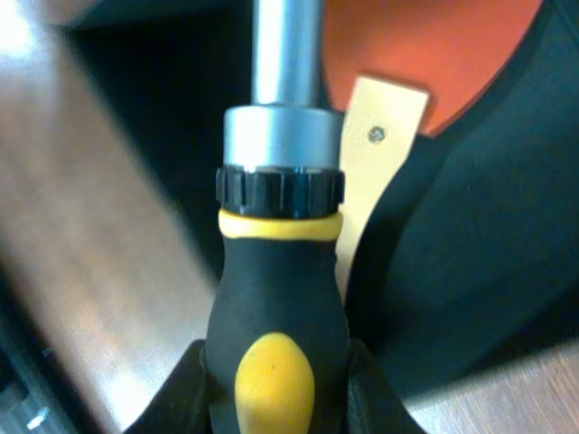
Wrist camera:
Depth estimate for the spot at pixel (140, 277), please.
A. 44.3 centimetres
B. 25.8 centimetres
B. 25.8 centimetres
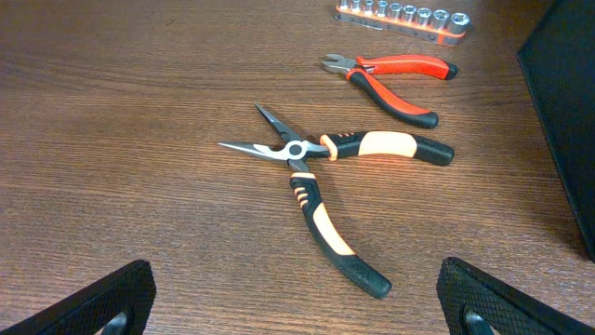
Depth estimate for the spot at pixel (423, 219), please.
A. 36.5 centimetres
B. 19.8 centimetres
B. 19.8 centimetres
